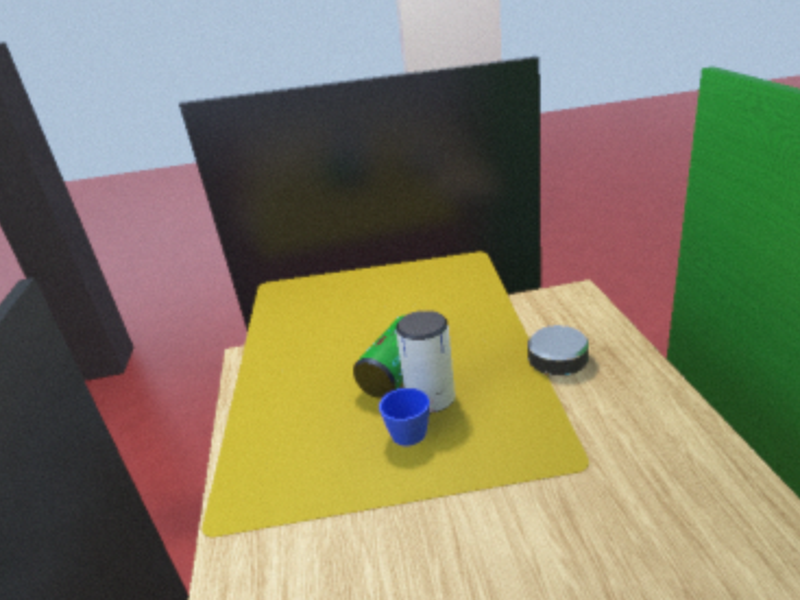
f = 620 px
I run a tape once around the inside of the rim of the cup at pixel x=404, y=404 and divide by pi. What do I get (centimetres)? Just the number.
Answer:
6
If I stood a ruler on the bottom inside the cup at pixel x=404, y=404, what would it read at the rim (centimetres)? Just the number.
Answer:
4
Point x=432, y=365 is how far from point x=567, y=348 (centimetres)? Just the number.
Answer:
20
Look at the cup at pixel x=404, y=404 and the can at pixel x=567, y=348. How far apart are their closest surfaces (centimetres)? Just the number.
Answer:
18
